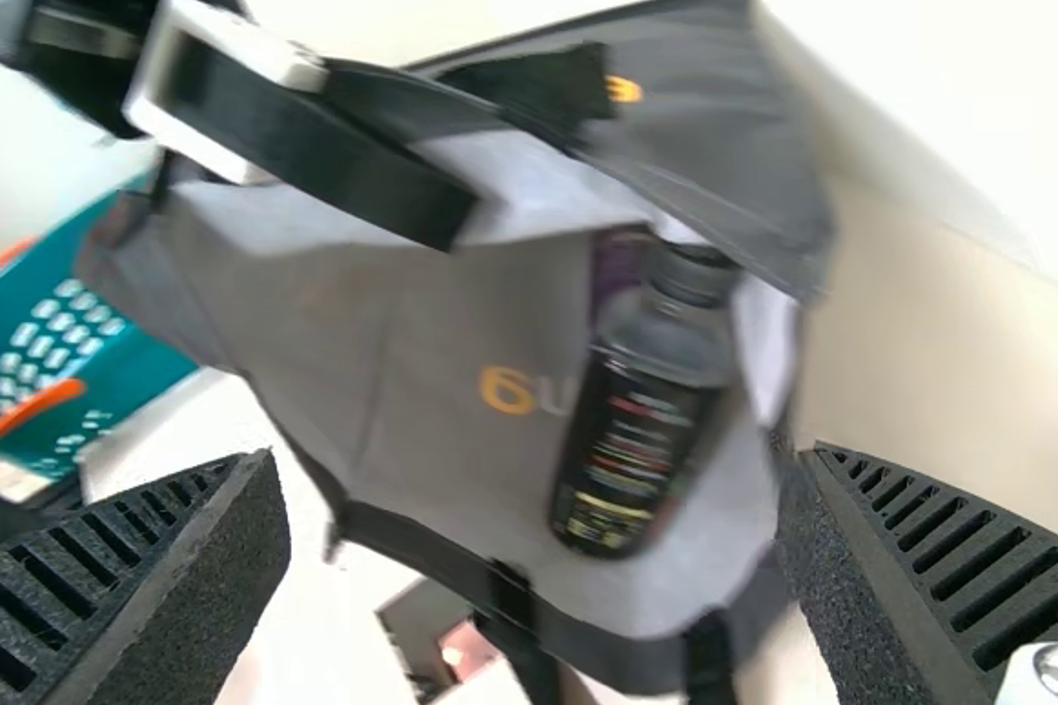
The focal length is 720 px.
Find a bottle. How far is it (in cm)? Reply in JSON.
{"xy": [661, 367], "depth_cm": 30.2}
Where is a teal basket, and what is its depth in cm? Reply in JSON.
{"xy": [79, 367], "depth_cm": 54.6}
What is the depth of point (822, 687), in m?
0.33
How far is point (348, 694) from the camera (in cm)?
39.8
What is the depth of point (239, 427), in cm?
54.6
